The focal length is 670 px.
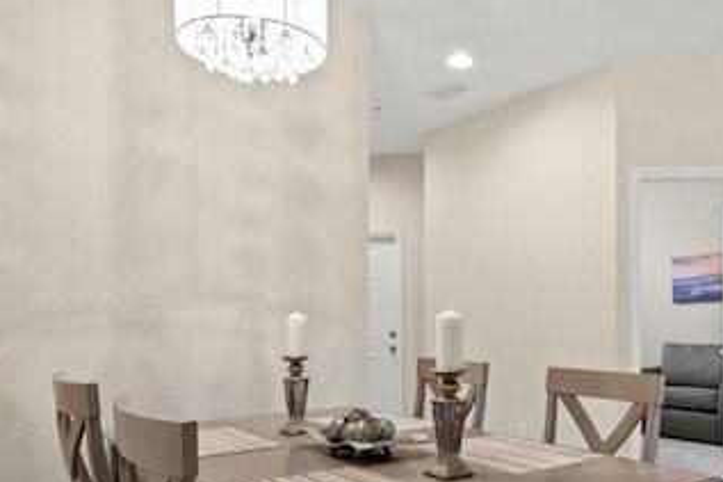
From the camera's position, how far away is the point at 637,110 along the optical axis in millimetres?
3988

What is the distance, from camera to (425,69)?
4428mm

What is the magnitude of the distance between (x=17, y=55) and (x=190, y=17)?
1.08 meters

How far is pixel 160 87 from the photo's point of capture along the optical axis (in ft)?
10.2

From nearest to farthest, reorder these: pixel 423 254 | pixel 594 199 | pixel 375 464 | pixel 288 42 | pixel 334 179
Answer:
1. pixel 375 464
2. pixel 288 42
3. pixel 334 179
4. pixel 594 199
5. pixel 423 254

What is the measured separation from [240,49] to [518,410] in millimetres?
3352

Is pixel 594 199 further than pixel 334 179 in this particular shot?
Yes

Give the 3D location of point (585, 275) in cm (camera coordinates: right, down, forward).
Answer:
(143, 21, 410)

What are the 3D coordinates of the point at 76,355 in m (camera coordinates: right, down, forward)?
(-1.06, 0.46, 2.81)

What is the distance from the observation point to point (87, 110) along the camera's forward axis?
295 centimetres

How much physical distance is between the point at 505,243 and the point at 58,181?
2923 millimetres

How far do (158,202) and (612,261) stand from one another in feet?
8.23

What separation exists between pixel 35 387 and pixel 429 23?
2.55 meters

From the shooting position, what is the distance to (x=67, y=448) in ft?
6.30

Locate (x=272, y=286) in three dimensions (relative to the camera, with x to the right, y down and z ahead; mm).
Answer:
(-384, 225, 3246)

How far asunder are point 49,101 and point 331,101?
121cm

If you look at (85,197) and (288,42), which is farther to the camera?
(85,197)

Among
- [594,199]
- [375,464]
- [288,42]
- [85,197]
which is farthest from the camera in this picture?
[594,199]

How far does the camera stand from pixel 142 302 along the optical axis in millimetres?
2954

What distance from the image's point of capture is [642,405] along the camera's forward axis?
185 centimetres

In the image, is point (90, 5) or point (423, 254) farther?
point (423, 254)

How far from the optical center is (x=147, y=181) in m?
3.02

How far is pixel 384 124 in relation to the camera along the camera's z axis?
224 inches
